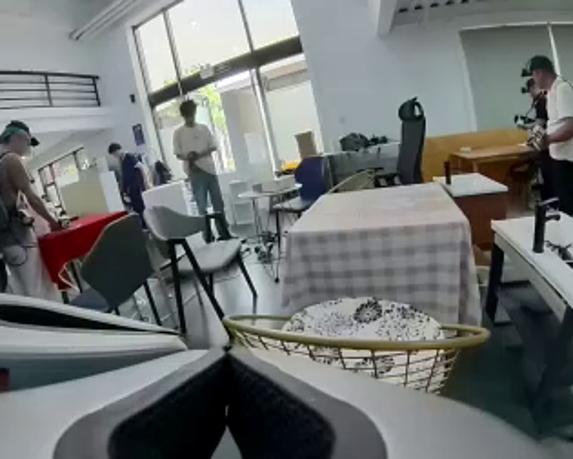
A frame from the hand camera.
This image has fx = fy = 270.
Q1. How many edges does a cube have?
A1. A cube has twelve edges.

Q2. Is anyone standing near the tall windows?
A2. Yes, a person in a light shirt is standing near the tall windows.

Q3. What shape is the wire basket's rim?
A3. Round.

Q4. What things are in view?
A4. There are several people, chairs, tables with cloths, a wire basket with a patterned cushion, and tall windows.

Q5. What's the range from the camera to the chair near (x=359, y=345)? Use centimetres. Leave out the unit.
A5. 33

